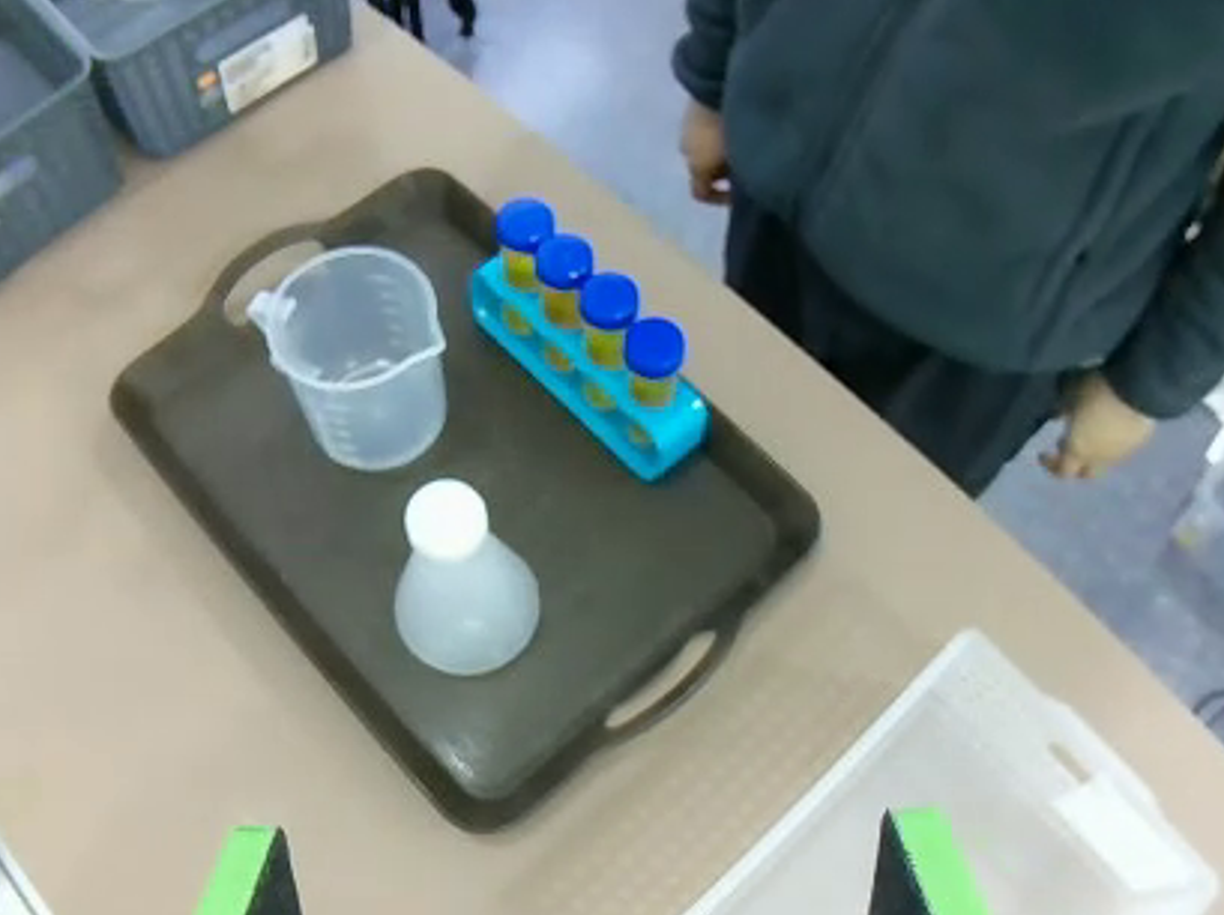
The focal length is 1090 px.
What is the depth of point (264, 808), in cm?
59.5
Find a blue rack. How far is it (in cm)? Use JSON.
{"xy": [650, 441], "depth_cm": 63.4}
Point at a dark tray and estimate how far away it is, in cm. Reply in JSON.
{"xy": [644, 566], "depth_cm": 65.1}
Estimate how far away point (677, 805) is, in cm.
59.9
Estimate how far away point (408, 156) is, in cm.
78.4
